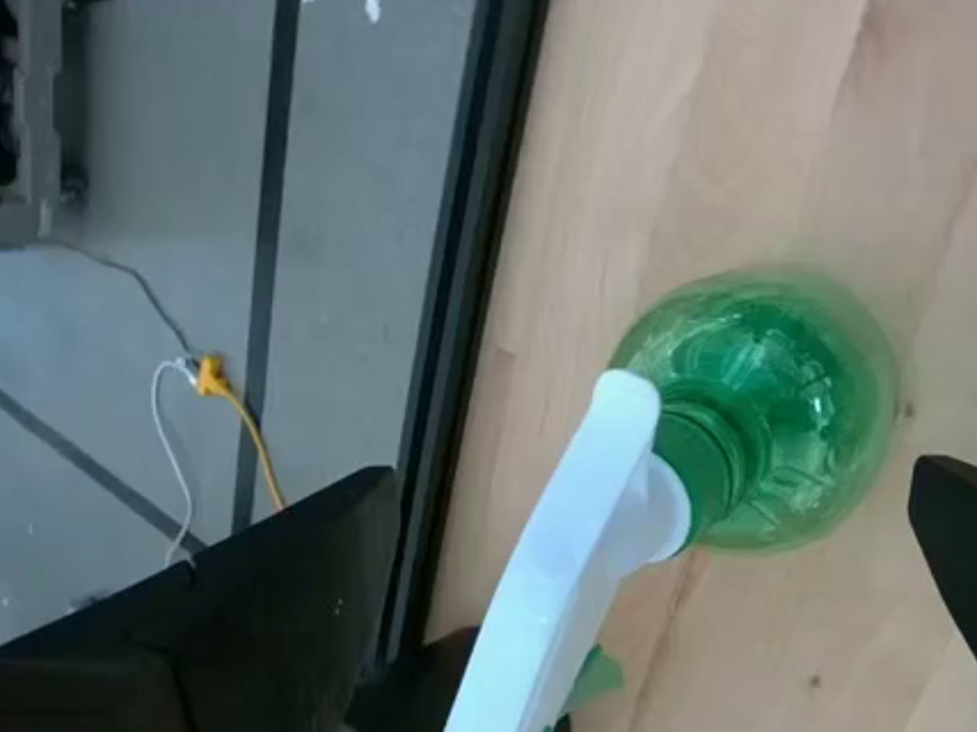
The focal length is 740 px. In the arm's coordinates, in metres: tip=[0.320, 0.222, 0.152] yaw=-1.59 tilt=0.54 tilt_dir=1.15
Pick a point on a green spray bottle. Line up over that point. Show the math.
Green spray bottle: at (763, 415)
Where the gripper would land: (799, 379)
Error right in the picture ~ -0.006 m
Error up in the picture ~ -0.008 m
Picture right, in the arm's axes = (cos(yaw), sin(yaw)) = (cos(-1.59), sin(-1.59)) = (-0.019, -1.000)
Picture up, in the arm's axes = (-sin(yaw), cos(yaw)) = (1.000, -0.019)
Move = error right * picture right + error up * picture up = -0.006 * (-0.019, -1.000) + (-0.008) * (1.000, -0.019) = (-0.008, 0.006) m
Target = tip + move = (0.320, 0.222) + (-0.008, 0.006) = (0.312, 0.228) m
Length of the move = sqrt((-0.008)**2 + 0.006**2) = 0.010 m
Lined up to begin with (within 0.02 m)? 0.010 < 0.02, so yes
